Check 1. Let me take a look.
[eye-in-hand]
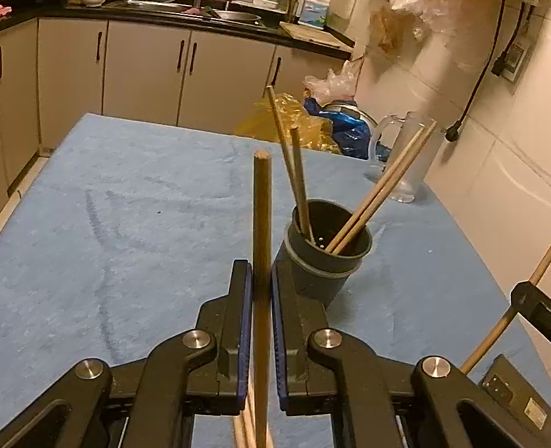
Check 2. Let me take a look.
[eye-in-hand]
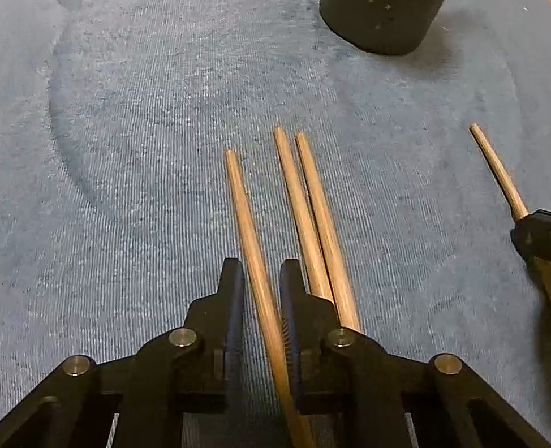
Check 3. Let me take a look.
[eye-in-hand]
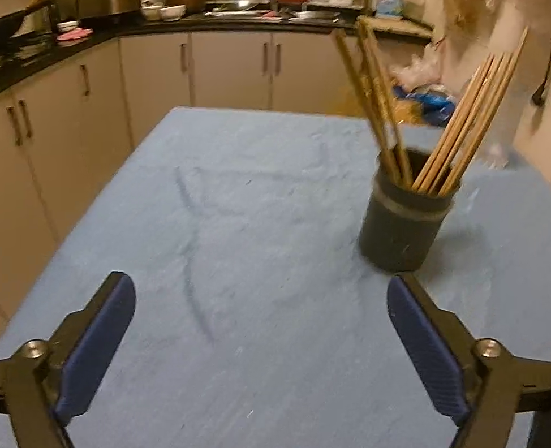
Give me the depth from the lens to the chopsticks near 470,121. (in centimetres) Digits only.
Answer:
27.9
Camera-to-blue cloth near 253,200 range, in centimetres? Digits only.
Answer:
41.1
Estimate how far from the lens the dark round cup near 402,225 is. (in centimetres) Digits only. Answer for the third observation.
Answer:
29.1
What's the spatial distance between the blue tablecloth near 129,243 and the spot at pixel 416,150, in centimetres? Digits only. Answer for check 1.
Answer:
32.0
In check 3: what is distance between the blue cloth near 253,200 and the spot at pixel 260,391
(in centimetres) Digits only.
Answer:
23.5
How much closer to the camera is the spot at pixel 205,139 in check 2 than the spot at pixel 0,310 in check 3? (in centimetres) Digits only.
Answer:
64.5
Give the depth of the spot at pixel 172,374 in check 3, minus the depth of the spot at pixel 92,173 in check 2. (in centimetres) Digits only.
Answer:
9.7
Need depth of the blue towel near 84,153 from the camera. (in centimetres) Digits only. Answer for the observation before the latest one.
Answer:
14.0
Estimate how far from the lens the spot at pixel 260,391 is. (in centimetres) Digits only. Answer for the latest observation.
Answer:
23.1
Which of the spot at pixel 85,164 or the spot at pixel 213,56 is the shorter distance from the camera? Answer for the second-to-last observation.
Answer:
spot at pixel 85,164
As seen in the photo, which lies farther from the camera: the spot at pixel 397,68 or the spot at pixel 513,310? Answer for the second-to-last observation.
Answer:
spot at pixel 397,68
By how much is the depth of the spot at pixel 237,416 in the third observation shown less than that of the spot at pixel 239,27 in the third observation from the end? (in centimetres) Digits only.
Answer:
105.6
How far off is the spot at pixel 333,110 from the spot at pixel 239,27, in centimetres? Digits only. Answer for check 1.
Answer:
60.1
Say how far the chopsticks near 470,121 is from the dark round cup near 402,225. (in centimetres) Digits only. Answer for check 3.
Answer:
12.0
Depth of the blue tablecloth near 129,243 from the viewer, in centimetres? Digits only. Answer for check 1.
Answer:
36.6
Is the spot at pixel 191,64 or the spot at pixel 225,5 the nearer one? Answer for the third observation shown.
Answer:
spot at pixel 191,64
